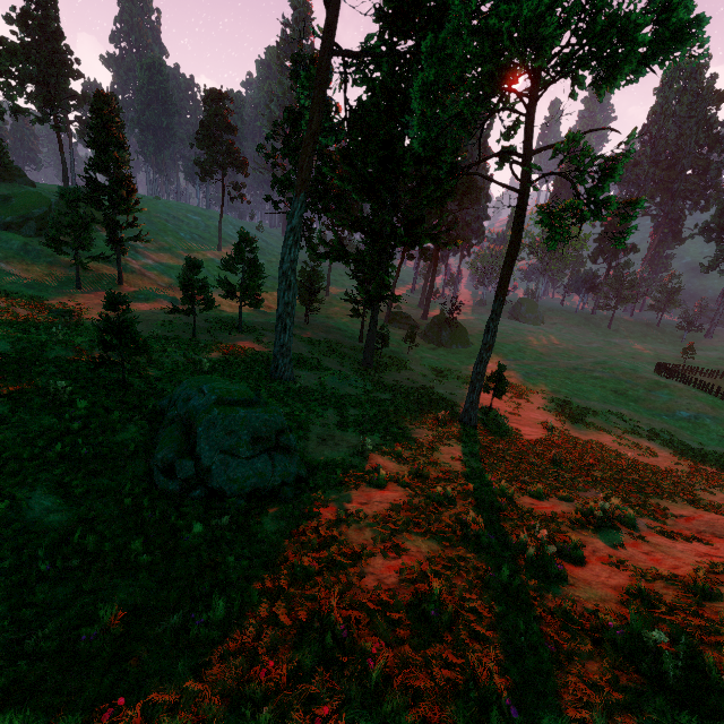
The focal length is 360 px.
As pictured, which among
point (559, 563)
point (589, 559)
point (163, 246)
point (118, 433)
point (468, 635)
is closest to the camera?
point (468, 635)

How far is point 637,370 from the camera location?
4447cm

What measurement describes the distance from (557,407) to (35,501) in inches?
1307

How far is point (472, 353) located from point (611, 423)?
68.9ft

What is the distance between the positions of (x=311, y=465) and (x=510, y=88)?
707 inches

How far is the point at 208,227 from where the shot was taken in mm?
74250

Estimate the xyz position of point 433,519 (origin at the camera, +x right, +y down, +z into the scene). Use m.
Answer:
(1.76, 3.88, 8.89)

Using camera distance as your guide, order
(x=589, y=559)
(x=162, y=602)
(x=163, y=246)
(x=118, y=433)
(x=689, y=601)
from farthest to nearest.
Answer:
(x=163, y=246) > (x=118, y=433) > (x=589, y=559) > (x=689, y=601) > (x=162, y=602)

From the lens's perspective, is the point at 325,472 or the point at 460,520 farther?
the point at 325,472

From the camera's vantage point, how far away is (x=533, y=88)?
1630cm

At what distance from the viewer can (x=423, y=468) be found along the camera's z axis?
12.2 m

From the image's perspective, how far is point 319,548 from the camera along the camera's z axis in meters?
7.34

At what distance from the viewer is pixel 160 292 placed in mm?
38906

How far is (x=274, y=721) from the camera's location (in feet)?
13.1

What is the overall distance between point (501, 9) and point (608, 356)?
5711 cm

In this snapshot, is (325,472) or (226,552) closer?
(226,552)

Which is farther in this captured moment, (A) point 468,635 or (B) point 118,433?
(B) point 118,433

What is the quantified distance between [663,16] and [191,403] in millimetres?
19526

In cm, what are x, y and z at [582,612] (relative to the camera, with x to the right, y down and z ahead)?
(360, 410, 592)

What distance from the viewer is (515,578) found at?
22.2 feet

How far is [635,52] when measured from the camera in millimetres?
13953

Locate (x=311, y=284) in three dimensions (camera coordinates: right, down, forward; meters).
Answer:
(-5.88, -9.05, 42.28)

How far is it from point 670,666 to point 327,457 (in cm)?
991
